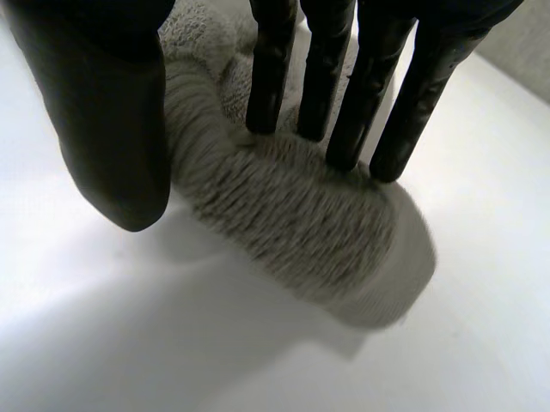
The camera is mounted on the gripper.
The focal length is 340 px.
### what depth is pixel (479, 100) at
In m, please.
~0.44 meters.

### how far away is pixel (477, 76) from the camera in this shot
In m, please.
~0.50 meters.

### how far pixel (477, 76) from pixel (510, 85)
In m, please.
~0.06 meters.

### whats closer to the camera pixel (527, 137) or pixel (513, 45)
Pixel (527, 137).

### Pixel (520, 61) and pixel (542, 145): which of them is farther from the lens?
Pixel (520, 61).

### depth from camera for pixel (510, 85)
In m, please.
~0.52 meters.

